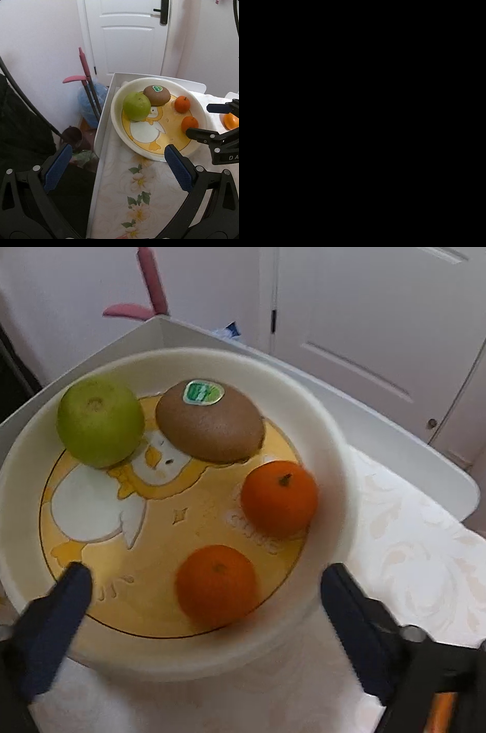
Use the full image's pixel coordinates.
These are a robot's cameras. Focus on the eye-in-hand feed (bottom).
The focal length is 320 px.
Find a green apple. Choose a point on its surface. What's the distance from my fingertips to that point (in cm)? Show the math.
Where the fingertips would meet: pixel (206, 570), depth ≈ 12.9 cm
Green apple: pixel (100, 421), depth ≈ 16.1 cm
Ahead = object depth − fingertip depth = 16.1 − 12.9 = 3.2 cm
Right of the fingertips ≈ -5.6 cm
Down from the fingertips ≈ -6.9 cm
Total distance = √(ahead² + right² + down²) = √(3.2² + (-5.6)² + (-6.9)²) = 9.4 cm
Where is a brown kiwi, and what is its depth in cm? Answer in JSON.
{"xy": [211, 424], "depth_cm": 16.6}
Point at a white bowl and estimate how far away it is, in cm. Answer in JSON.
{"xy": [6, 502], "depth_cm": 15.8}
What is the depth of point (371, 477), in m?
0.178
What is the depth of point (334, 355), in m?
1.057
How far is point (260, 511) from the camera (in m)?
0.150
